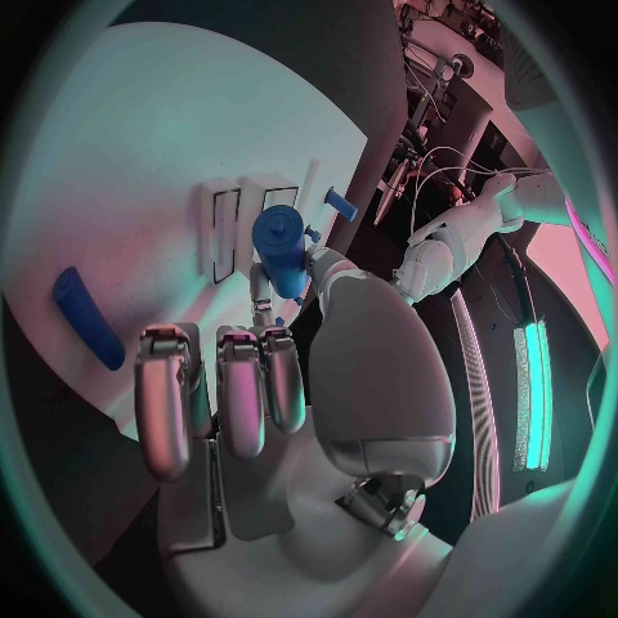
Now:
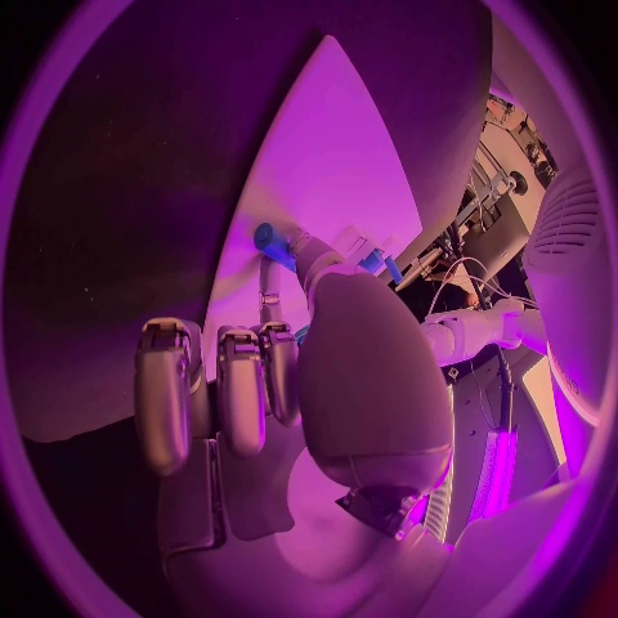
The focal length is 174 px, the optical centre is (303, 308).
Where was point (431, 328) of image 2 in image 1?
[420, 249]
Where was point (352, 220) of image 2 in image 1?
[192, 180]
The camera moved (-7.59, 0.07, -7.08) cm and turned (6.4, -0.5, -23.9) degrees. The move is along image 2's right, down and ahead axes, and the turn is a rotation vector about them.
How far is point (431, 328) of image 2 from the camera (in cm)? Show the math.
Match in image 1: (420, 249)
Lens distortion: too large to triangulate
Depth by eye ≈ 35.2 cm
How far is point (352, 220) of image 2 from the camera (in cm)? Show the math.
Match in image 1: (192, 180)
Lens distortion: too large to triangulate
Depth by eye ≈ 14.7 cm
